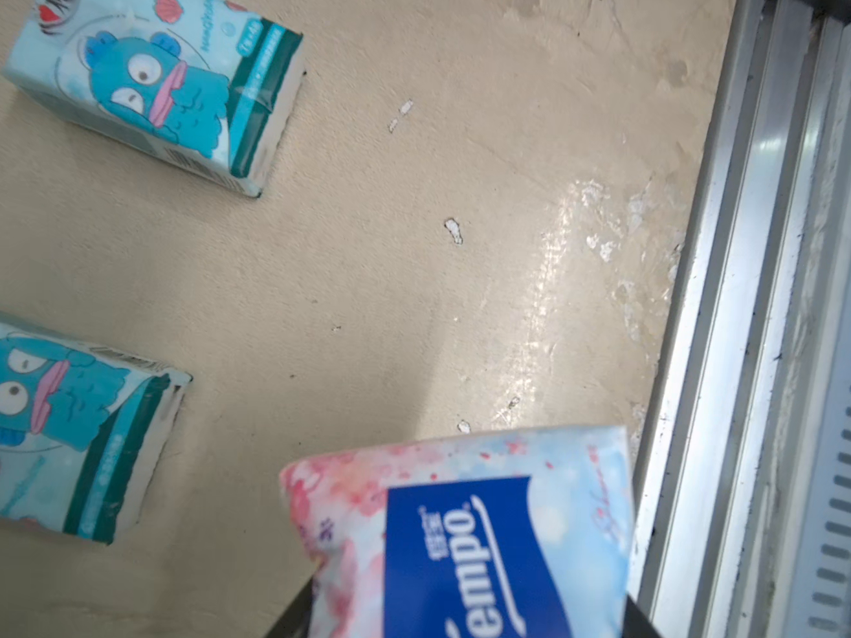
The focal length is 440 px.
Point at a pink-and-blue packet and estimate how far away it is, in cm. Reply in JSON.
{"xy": [466, 539], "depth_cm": 7.5}
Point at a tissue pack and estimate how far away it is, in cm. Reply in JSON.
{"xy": [17, 423], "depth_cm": 12.3}
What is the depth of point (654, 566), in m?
0.20
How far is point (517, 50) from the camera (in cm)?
19.2
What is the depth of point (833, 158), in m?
0.23
